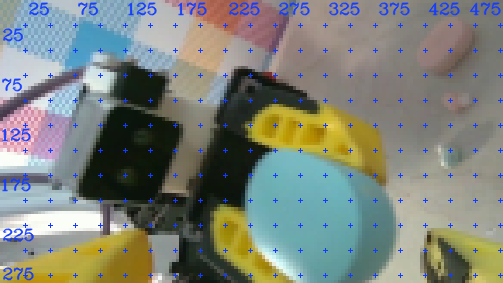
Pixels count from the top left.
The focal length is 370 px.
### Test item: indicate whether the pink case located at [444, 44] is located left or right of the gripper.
Right.

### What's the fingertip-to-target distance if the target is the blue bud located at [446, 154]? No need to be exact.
0.30 metres.

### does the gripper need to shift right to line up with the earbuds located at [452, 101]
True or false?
True.

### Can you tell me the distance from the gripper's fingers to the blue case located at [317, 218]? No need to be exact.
0.03 metres.

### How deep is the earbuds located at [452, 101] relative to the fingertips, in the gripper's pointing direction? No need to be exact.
0.26 metres.

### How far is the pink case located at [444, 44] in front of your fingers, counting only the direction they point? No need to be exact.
0.30 metres.

